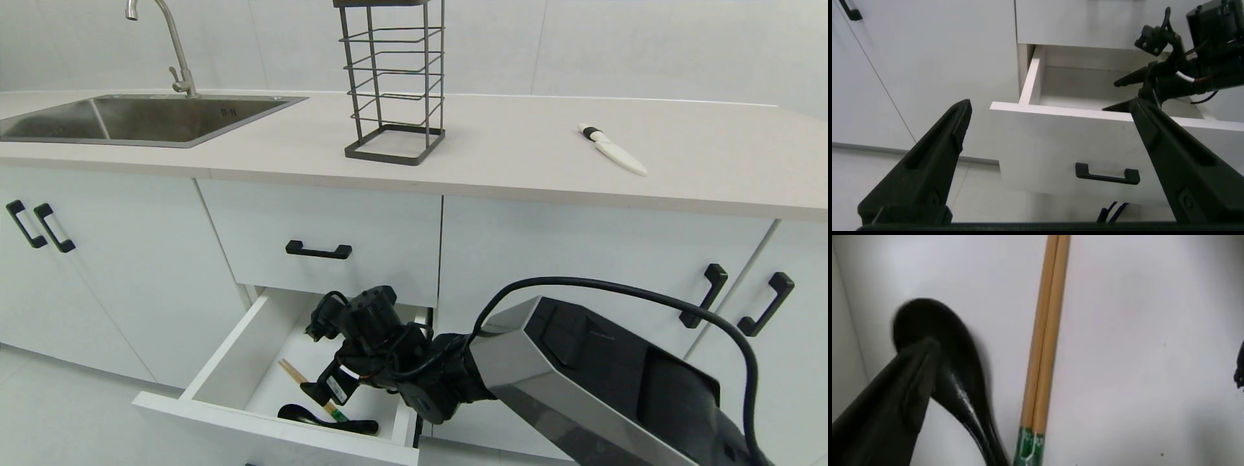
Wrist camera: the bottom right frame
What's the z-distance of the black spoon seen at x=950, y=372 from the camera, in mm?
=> Approximately 209 mm
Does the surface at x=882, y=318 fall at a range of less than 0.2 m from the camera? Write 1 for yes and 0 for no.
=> 0
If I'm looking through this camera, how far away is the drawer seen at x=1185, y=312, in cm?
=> Approximately 22.9 cm
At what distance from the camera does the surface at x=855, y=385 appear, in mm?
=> Approximately 211 mm
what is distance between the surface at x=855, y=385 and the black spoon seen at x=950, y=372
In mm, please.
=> Approximately 50 mm
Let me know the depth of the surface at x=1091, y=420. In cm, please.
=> Approximately 21.5 cm
